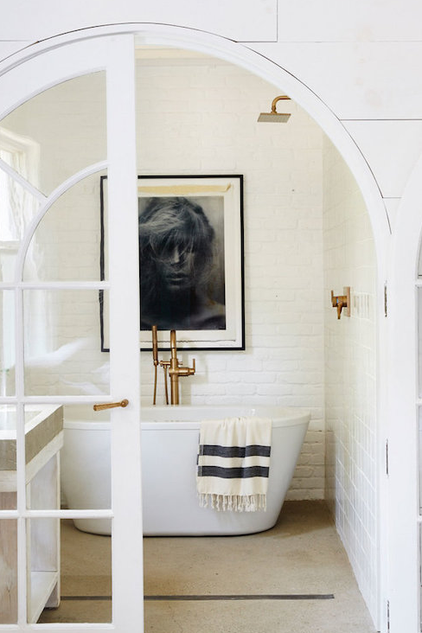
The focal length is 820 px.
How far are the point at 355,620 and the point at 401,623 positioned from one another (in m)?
0.94

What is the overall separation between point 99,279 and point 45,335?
0.23m

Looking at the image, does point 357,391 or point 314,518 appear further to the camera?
point 314,518

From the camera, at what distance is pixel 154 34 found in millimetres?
2441

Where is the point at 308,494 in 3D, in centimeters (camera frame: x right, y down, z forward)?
(59, 108, 505)

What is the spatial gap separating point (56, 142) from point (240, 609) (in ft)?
6.83

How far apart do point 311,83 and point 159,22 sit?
1.60 ft

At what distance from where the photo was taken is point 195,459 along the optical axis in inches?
171

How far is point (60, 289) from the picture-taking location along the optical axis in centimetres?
246

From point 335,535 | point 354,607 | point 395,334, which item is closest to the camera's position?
point 395,334

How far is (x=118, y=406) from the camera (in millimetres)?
2469

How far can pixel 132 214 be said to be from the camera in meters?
2.46

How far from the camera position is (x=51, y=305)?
8.11ft

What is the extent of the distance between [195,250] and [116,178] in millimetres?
2533

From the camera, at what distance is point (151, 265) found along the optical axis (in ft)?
16.4

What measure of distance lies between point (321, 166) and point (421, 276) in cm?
269

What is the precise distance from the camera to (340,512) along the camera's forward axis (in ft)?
14.4

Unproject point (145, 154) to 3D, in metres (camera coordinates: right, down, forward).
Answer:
(-0.40, -0.99, 4.99)

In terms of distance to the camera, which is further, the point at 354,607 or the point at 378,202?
the point at 354,607

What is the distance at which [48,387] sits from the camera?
2466mm

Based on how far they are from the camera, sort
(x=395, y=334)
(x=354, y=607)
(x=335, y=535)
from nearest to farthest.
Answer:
(x=395, y=334) → (x=354, y=607) → (x=335, y=535)

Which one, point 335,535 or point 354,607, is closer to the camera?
point 354,607

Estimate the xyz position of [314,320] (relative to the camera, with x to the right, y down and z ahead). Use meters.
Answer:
(0.63, 0.02, 5.02)
